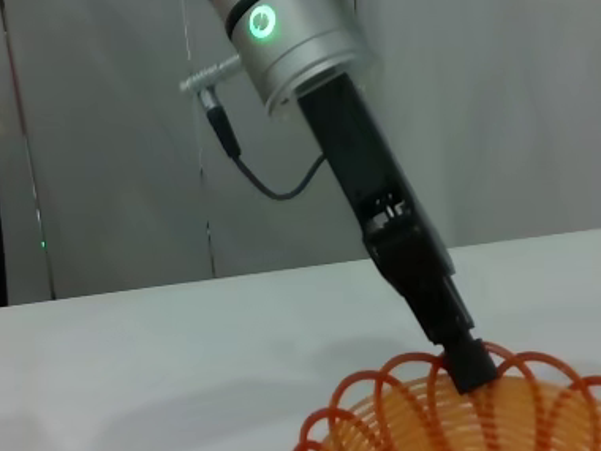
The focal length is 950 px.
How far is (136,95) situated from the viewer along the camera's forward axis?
1.850 m

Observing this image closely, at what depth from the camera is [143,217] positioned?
1924 mm

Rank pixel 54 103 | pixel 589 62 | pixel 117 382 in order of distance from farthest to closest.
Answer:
pixel 54 103
pixel 589 62
pixel 117 382

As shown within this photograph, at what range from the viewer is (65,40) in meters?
1.797

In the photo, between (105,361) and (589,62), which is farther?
(589,62)

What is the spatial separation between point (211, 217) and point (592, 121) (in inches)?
40.78

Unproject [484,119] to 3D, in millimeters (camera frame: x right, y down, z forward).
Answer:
(254, -146, 1321)

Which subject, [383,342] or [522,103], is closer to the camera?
[383,342]

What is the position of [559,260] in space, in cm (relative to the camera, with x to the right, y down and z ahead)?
(21.2, 2.9, 78.7)

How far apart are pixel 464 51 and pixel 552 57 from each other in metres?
0.259

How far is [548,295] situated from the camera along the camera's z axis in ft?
2.351

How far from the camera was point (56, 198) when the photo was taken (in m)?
1.890

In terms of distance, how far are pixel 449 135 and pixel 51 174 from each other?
0.829 meters

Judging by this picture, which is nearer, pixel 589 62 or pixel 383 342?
pixel 383 342

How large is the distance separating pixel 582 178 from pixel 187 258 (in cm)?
104.9

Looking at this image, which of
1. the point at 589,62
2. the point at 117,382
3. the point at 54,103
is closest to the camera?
the point at 117,382

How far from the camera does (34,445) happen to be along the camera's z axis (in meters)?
0.537

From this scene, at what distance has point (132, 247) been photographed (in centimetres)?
194.0

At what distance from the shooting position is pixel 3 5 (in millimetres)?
1762

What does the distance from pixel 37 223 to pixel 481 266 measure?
1.308 metres

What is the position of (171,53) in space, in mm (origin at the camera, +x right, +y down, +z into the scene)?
(-246, -330, 1834)

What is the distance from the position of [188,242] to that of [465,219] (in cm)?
70.7

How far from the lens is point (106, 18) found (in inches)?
70.63
